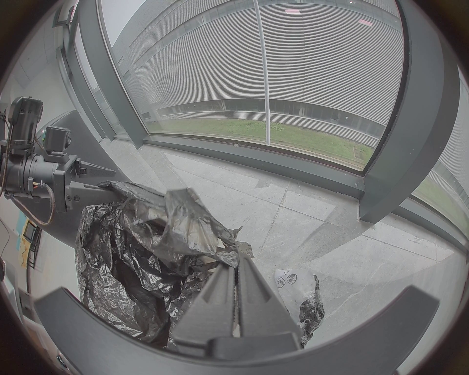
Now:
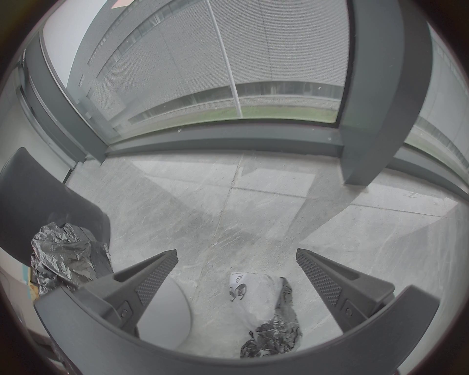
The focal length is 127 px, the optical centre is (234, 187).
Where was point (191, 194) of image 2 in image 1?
[246, 204]
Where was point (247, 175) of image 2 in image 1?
[292, 199]
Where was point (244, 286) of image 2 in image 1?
[294, 275]
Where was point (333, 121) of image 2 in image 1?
[361, 170]
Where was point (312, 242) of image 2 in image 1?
[333, 255]
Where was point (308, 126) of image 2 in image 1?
[342, 170]
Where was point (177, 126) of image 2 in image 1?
[233, 140]
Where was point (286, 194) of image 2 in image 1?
[319, 219]
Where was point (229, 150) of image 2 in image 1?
[278, 174]
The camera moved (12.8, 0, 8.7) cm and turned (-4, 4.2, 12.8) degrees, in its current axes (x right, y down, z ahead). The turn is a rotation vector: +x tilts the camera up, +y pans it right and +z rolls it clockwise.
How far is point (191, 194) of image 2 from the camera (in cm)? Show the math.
Match in image 1: (246, 204)
Lens distortion: small
Corrected for the turn = (246, 204) rotated by (4, -4.2, -12.8) degrees = (239, 193)
Shift in x = 239 - 191 = 48 px
Pixels from centre = 239 - 234 = 5 px
Depth = (focal length * move right - pixels from centre * move ahead) / shift = (127 * 12.8 - 5 * 8.7) / 48 = (1625.6 - 43.5) / 48 = 1582.1 / 48 = 33.0 cm
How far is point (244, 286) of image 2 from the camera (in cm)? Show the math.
Match in image 1: (294, 275)
Lens distortion: too large to triangulate
Estimated depth ~ 14.6 cm
